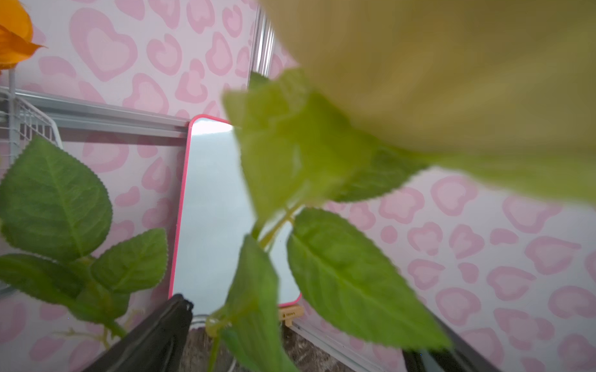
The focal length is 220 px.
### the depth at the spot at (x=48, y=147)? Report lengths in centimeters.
It's roughly 10.3 cm from the lens.

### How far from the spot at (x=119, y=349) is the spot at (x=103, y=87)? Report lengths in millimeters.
approx 357 mm

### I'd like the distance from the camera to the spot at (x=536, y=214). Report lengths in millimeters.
The spot at (x=536, y=214) sits about 377 mm away.

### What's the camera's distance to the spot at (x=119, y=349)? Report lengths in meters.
About 0.059 m.

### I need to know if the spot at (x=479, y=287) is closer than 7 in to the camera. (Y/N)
N

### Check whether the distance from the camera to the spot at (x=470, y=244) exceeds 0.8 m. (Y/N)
N

